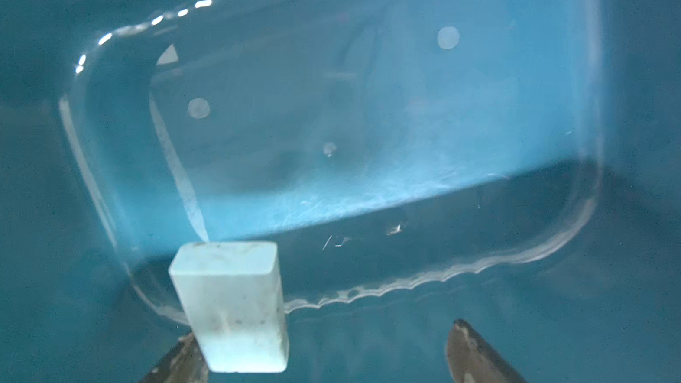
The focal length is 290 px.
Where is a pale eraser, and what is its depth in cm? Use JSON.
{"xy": [230, 307], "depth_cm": 7.7}
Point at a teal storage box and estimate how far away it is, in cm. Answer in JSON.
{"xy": [662, 140], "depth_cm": 10.2}
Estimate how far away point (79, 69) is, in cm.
12.1
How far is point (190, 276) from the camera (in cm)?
7.3
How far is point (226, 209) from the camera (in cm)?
13.7
